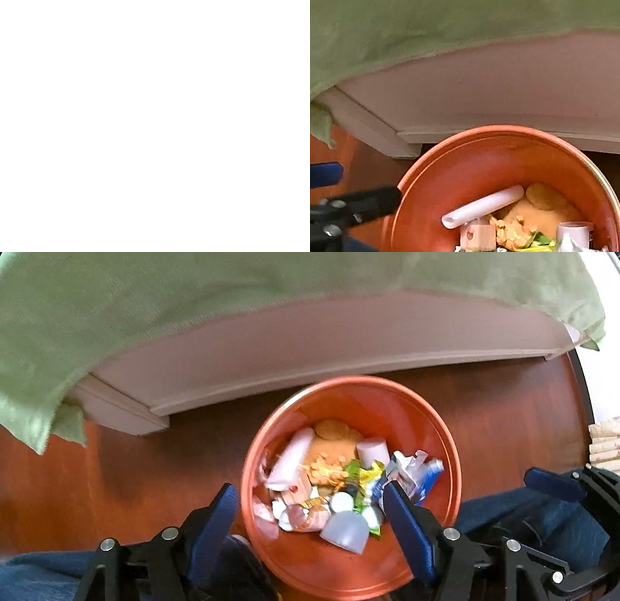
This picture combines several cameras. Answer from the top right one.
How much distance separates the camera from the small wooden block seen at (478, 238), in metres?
0.340 m

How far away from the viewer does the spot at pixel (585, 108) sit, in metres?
0.338 m

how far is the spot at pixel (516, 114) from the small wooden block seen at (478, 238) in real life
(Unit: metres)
0.178 m

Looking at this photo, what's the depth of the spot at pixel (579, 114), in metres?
0.355 m

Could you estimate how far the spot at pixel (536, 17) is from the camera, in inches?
8.4 in

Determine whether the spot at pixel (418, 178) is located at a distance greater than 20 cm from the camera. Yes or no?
yes

